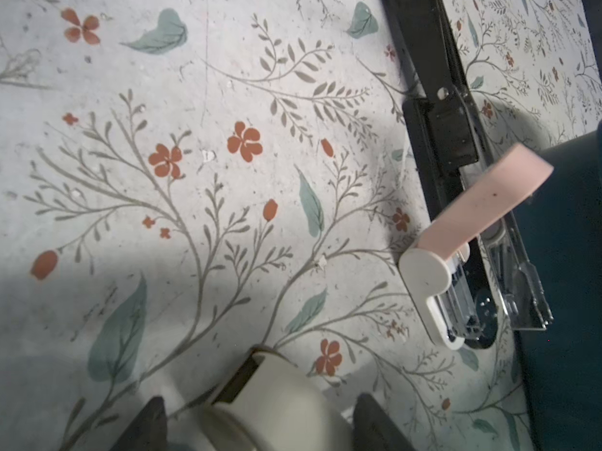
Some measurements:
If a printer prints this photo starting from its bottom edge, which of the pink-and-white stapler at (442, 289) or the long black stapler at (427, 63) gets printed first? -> The pink-and-white stapler
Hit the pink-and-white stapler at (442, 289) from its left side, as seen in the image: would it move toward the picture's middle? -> No
